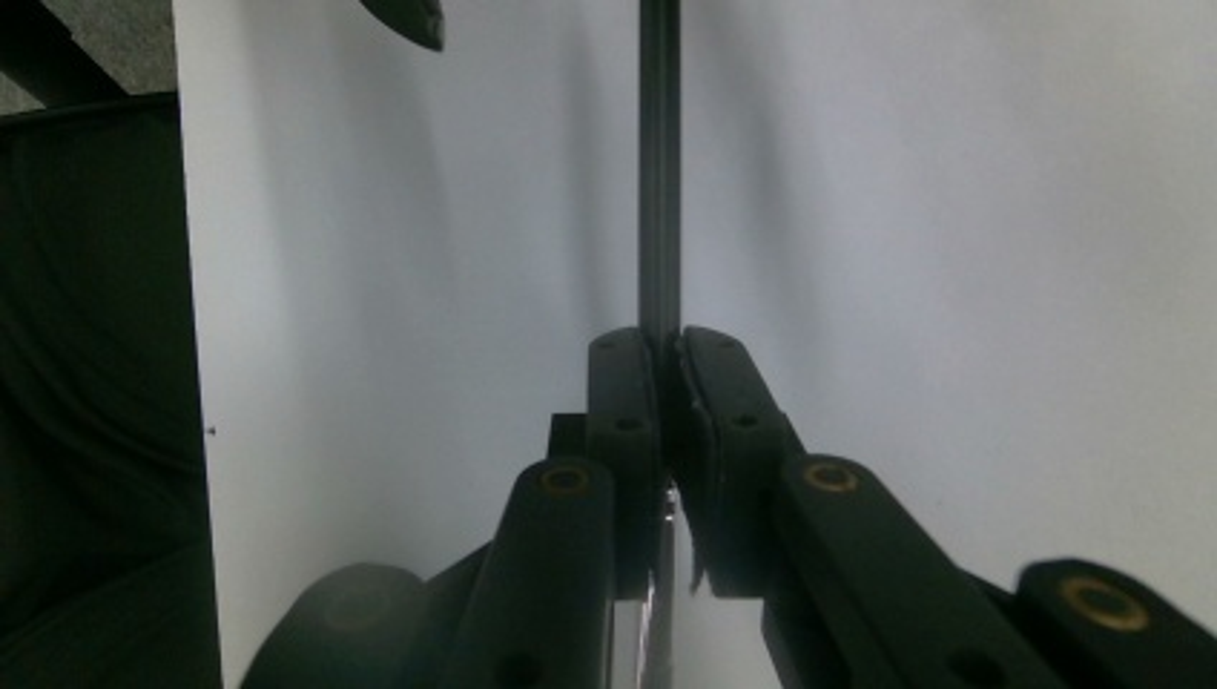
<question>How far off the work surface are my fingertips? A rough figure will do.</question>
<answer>4 centimetres</answer>
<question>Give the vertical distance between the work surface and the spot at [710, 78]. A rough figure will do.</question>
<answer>0 centimetres</answer>
